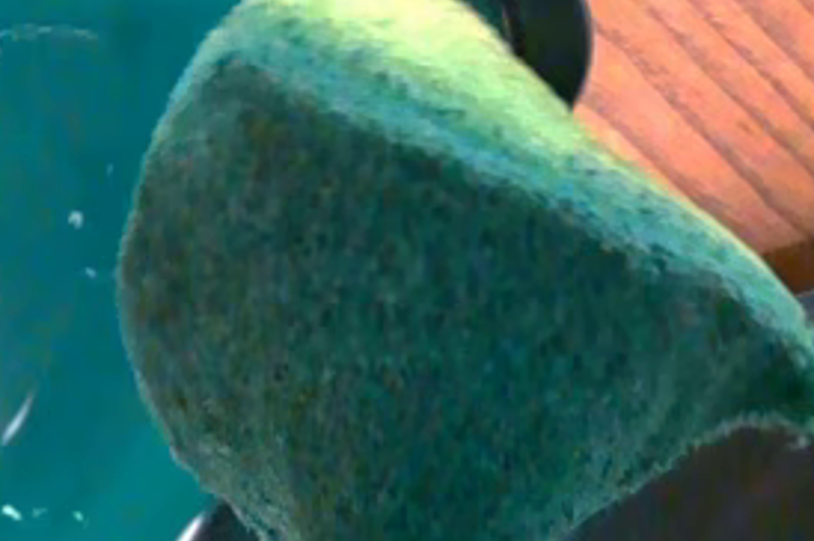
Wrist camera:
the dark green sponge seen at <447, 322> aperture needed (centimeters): 4.7
